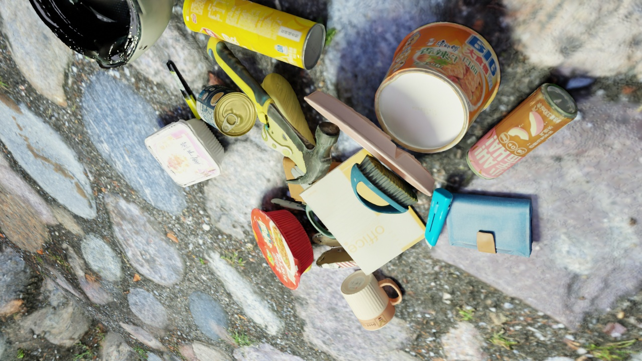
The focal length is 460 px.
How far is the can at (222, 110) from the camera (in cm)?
80.8
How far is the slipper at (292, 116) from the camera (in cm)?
78.2
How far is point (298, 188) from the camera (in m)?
0.863
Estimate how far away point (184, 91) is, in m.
0.900
